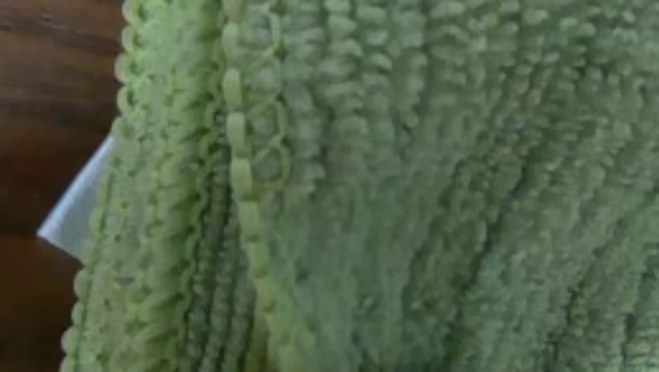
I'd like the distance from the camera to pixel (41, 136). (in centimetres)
8 centimetres.
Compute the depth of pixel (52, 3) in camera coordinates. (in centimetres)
8 centimetres.
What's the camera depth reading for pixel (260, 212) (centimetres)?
8 centimetres.
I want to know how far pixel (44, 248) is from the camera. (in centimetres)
8 centimetres.
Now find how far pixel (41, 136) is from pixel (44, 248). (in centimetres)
1 centimetre.
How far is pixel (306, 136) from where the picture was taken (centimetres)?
8 centimetres.
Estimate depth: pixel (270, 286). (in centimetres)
8 centimetres.
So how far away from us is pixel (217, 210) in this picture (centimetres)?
8 centimetres.
